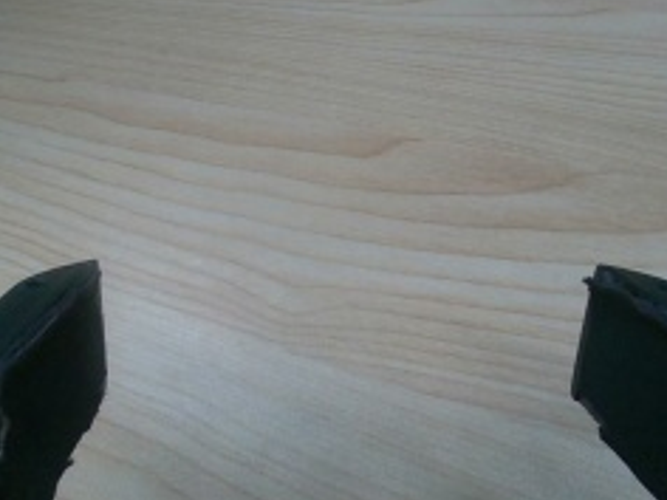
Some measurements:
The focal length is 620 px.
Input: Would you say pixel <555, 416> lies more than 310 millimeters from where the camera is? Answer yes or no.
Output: no
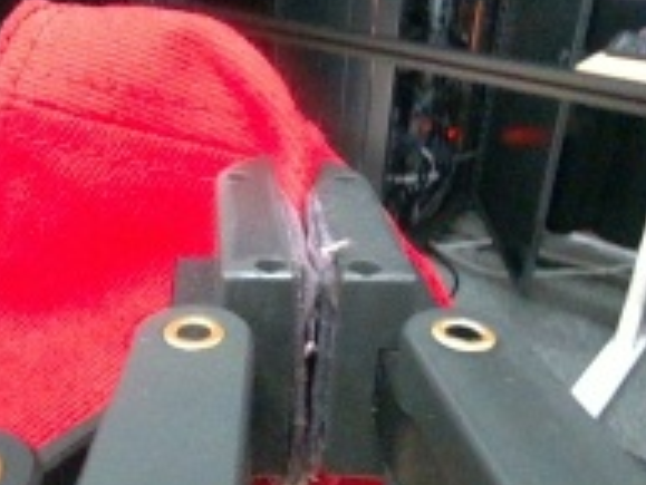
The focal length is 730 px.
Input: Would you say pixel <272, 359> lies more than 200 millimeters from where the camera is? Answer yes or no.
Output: no
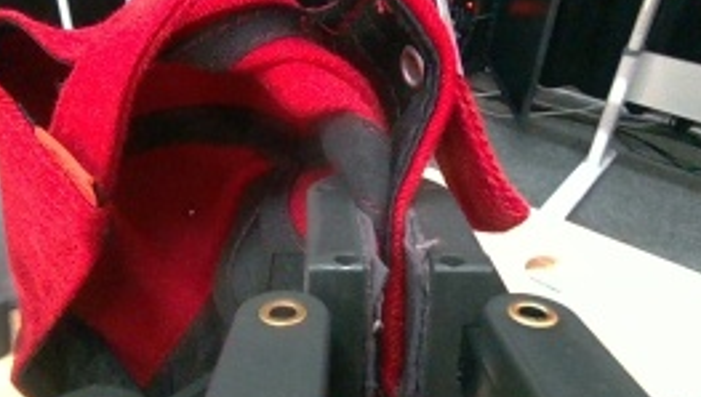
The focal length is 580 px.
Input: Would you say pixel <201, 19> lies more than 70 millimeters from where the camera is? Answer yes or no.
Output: yes
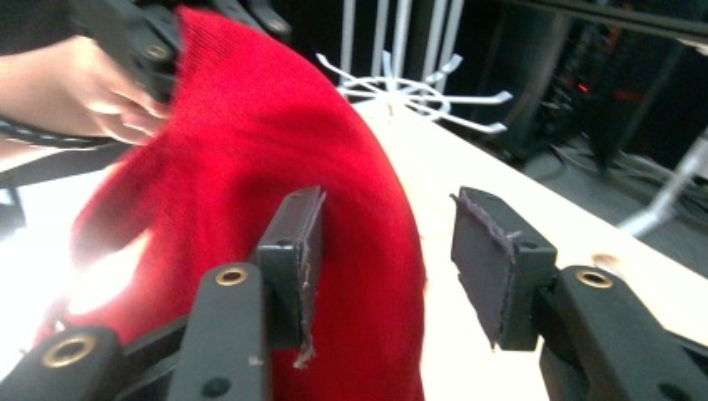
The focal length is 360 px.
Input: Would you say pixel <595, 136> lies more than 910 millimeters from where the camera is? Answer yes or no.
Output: yes
